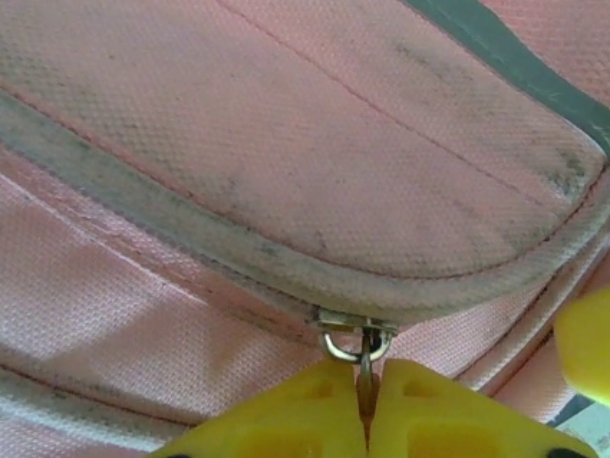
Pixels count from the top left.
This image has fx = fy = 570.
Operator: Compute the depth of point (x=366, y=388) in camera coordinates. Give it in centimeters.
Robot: ~8.3 cm.
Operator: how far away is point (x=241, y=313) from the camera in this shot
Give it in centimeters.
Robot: ~10.7 cm.
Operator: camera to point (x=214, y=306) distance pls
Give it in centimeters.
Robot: ~10.7 cm.
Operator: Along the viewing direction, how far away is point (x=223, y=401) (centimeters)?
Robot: ~10.7 cm.
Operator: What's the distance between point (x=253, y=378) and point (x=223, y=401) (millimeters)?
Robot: ~7 mm.
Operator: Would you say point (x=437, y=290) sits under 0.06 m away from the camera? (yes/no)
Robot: No.
